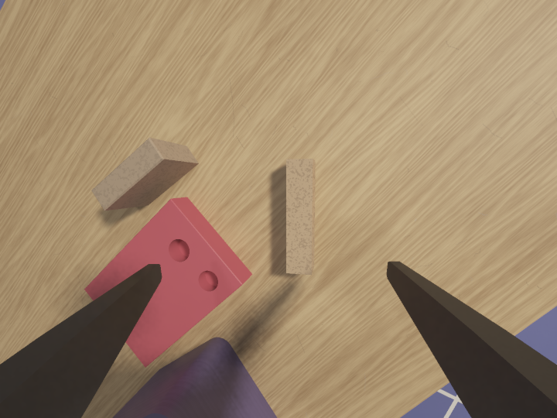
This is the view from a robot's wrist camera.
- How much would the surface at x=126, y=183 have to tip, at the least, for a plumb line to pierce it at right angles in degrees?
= 1
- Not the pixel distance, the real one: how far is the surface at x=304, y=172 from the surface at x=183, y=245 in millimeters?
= 101
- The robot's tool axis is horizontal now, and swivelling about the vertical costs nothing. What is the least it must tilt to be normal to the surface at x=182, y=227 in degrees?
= 90
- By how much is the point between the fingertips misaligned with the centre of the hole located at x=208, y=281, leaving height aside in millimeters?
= 63
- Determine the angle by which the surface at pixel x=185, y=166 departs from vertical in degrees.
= 0
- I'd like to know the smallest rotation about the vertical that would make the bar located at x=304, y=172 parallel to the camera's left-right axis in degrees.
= 90
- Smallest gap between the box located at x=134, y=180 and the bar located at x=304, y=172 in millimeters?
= 66
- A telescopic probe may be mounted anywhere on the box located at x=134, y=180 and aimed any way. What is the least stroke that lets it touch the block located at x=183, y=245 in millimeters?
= 13
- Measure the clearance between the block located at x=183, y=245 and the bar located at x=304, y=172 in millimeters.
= 29
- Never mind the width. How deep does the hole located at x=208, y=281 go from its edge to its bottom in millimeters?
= 10
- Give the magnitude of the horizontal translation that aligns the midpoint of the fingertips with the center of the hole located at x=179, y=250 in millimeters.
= 78
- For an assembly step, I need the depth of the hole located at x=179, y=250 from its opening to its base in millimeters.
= 12
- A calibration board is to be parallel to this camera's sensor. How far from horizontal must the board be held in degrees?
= 14
